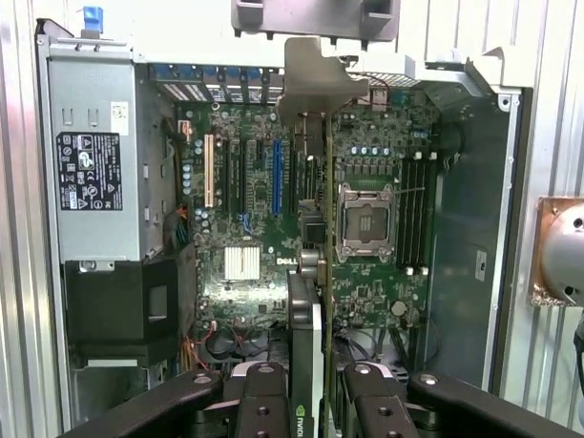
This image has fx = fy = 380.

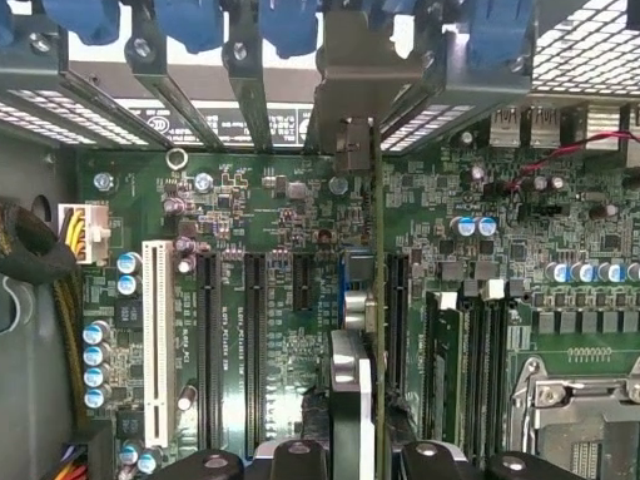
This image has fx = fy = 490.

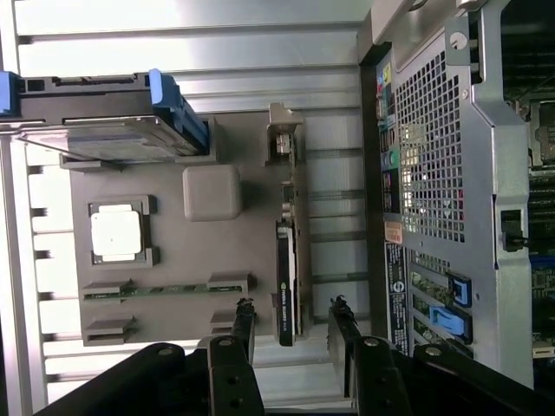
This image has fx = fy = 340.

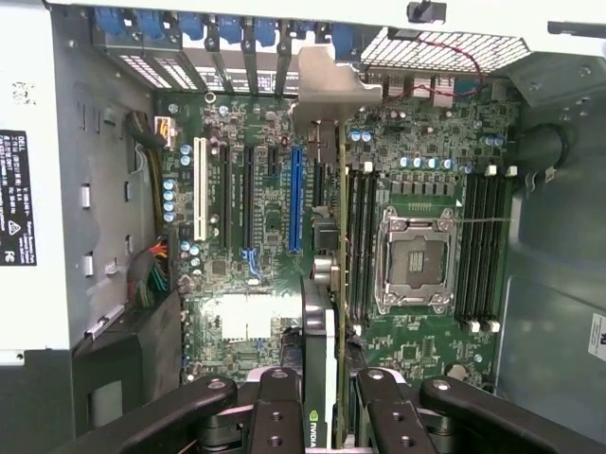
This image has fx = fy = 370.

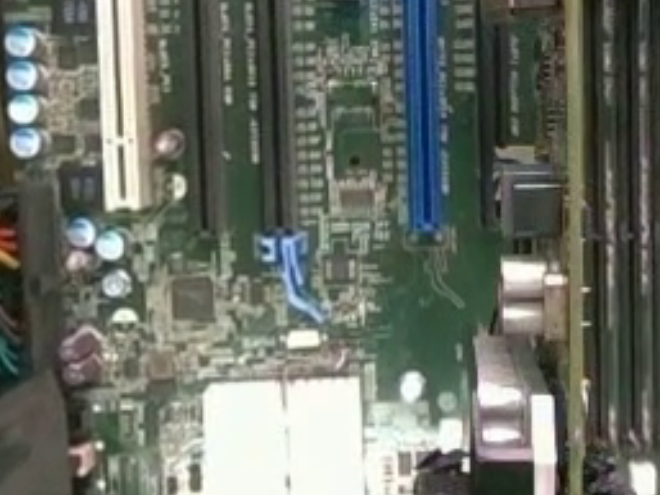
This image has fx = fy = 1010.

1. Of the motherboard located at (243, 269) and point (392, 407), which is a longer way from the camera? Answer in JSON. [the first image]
{"result": "motherboard located at (243, 269)"}
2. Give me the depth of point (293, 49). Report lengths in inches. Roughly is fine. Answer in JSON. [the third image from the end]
{"result_in": 13}
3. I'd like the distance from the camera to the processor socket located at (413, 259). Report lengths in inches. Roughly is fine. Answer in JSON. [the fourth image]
{"result_in": 14}
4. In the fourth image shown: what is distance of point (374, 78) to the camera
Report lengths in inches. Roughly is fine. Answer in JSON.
{"result_in": 12}
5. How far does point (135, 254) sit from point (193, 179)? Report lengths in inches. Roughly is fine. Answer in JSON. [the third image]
{"result_in": 6}
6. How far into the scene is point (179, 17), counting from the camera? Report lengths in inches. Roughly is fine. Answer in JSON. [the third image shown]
{"result_in": 12}
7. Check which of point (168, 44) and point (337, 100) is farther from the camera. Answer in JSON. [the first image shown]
{"result": "point (168, 44)"}
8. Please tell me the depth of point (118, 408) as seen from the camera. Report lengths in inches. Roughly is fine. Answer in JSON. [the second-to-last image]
{"result_in": 8}
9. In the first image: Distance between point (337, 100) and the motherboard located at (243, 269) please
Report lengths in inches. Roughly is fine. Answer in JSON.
{"result_in": 15}
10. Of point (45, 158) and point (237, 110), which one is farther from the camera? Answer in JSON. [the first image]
{"result": "point (237, 110)"}
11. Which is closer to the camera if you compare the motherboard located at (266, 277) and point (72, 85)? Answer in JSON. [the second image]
{"result": "point (72, 85)"}
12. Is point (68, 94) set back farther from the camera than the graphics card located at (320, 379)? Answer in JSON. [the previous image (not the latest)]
{"result": true}
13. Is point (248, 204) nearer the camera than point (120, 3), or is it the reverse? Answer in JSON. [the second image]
{"result": "point (120, 3)"}
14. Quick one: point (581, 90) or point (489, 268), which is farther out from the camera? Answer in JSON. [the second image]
{"result": "point (489, 268)"}
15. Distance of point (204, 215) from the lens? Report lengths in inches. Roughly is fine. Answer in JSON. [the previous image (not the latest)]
{"result_in": 12}
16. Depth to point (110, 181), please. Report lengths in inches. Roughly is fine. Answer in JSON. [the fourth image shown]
{"result_in": 9}
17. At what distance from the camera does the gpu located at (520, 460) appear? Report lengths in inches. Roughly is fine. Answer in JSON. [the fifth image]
{"result_in": 5}
